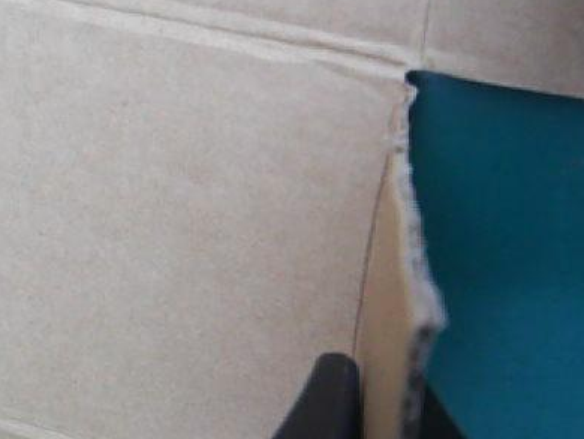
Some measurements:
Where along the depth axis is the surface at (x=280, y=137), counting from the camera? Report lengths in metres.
0.145 metres
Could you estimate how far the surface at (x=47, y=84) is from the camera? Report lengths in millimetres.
158 millimetres
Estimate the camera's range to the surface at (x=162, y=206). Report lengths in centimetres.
15.9 centimetres
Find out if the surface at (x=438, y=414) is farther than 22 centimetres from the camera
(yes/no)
No
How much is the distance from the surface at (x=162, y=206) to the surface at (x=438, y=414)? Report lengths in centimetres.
8.3 centimetres
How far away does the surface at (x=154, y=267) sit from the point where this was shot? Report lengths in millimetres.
165 millimetres
